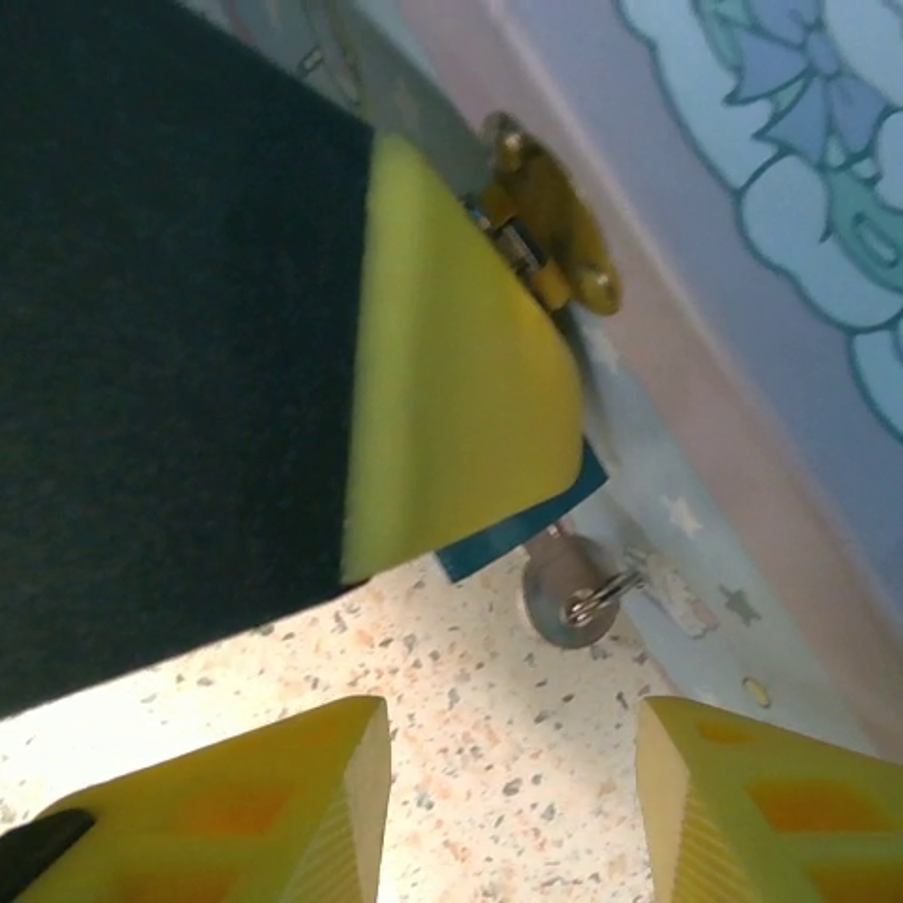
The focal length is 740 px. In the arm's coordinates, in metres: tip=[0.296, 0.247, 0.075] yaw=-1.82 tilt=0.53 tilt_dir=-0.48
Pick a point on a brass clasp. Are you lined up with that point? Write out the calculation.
Brass clasp: at (548, 215)
Spot straight below the gripper: (472, 637)
Gap right in the picture ≈ 0.002 m
Gap up in the picture ≈ 0.058 m
Picture right, in the arm's axes = (cos(yaw), sin(yaw)) = (cos(-1.82), sin(-1.82)) = (-0.247, -0.969)
Picture up, in the arm's axes = (-sin(yaw), cos(yaw)) = (0.969, -0.247)
Move = gap right × picture right + gap up × picture up = 0.002 × (-0.247, -0.969) + 0.058 × (0.969, -0.247) = (0.056, -0.016) m
Goal = tip + move = (0.296, 0.247) + (0.056, -0.016) = (0.352, 0.231) m
Distance to move = √(0.056² + (-0.016)²) = 0.058 m
Lined up (within 0.02 m)? 0.058 ≥ 0.02, so no
